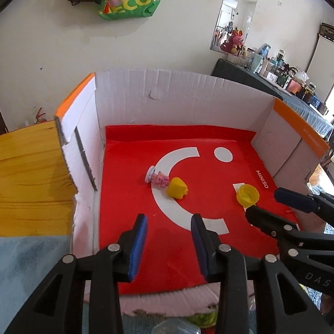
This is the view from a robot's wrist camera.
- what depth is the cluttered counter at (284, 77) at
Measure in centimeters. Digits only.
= 84.1
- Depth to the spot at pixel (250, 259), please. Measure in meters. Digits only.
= 0.067
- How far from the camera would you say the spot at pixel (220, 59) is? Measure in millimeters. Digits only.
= 970
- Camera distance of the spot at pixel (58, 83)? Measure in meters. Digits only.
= 0.826
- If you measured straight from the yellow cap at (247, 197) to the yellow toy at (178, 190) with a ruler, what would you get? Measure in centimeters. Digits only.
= 9.3
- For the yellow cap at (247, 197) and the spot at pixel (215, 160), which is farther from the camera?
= spot at pixel (215, 160)
